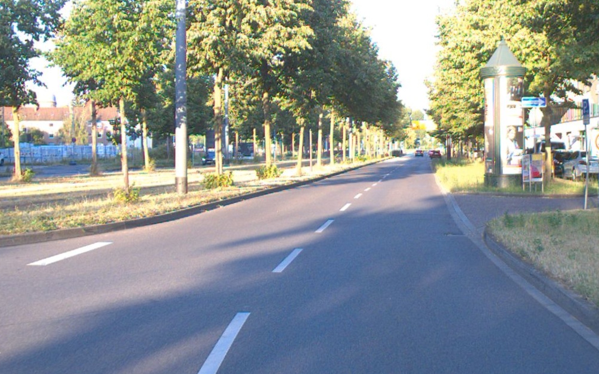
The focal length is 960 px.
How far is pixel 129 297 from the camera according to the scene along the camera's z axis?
9.87 metres

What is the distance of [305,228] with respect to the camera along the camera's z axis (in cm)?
1880

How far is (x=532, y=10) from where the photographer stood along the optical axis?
21107 millimetres

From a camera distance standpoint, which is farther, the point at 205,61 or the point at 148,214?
the point at 205,61

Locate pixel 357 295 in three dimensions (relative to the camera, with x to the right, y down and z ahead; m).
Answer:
(0.61, 1.07, 9.99)

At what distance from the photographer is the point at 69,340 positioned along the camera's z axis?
25.5 feet

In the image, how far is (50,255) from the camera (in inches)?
539

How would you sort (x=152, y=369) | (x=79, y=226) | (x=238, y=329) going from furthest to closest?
(x=79, y=226) → (x=238, y=329) → (x=152, y=369)

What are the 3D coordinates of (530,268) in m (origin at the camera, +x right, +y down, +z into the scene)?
(2.78, 0.94, 11.51)

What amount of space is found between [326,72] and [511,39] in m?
15.3

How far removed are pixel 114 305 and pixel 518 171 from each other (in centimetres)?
2789

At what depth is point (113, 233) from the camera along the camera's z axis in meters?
17.3

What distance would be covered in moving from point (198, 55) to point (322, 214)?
10304 mm

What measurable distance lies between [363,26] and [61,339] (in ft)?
178

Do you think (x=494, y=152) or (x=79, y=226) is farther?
(x=494, y=152)

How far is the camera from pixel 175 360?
23.1 ft

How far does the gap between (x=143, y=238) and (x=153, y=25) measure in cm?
710

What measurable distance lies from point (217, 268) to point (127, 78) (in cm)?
1140

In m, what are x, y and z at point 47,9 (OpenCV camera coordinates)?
(-11.36, -7.66, 44.14)

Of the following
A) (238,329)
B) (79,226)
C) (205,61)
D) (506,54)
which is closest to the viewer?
(238,329)

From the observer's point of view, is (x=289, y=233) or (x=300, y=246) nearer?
(x=300, y=246)

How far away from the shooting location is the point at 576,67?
37996 mm

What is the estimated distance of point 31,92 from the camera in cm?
4401
